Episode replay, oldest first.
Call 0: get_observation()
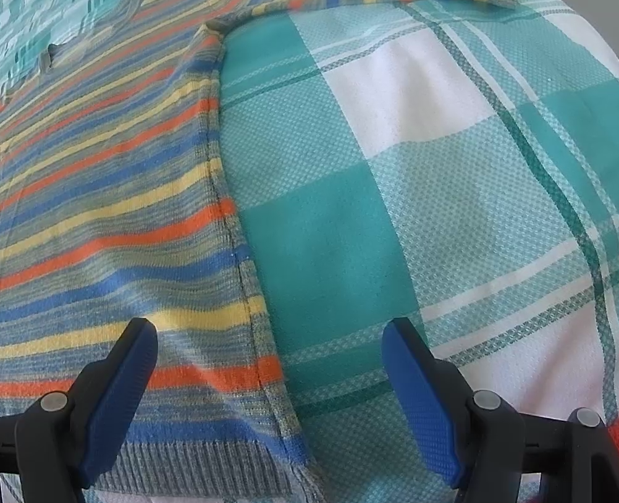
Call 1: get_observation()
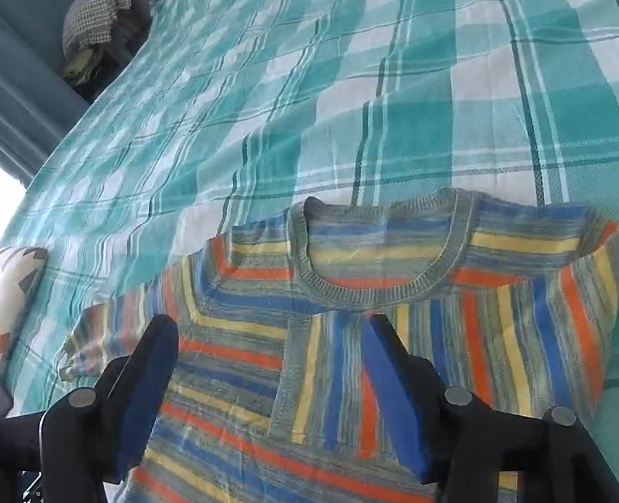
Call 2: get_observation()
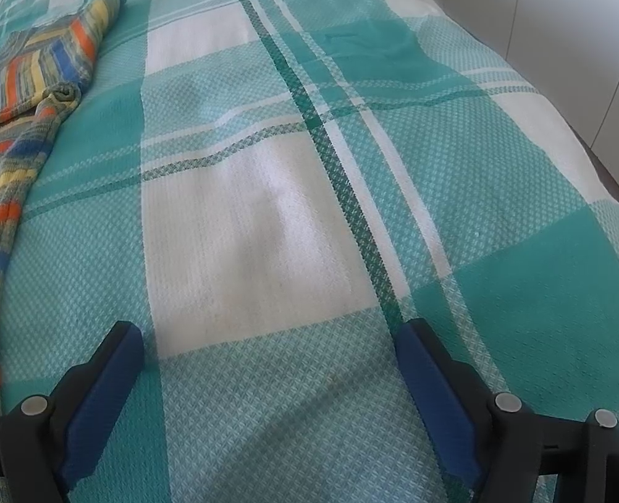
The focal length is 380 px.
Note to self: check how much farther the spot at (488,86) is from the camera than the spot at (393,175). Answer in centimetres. about 3.9 cm
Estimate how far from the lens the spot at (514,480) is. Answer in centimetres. about 5.2 cm
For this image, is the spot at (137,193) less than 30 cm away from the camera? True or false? true
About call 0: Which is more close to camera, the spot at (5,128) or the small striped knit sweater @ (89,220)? the small striped knit sweater @ (89,220)
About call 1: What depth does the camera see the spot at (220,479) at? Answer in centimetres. about 27.8 cm
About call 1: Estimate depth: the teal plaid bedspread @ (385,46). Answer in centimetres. about 47.8 cm
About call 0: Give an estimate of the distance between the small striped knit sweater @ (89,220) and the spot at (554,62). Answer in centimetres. about 29.5 cm
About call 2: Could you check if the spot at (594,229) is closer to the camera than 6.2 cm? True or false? false
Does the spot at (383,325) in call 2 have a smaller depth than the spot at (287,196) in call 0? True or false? true
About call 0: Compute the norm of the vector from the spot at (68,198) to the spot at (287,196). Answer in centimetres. about 15.5 cm
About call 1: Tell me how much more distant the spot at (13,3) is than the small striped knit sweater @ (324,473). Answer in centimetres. about 116.2 cm
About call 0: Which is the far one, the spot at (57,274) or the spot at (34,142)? the spot at (34,142)
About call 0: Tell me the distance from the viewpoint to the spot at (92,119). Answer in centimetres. about 26.5 cm
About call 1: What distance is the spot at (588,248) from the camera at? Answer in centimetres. about 21.9 cm
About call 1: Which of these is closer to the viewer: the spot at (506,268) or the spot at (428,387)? the spot at (428,387)
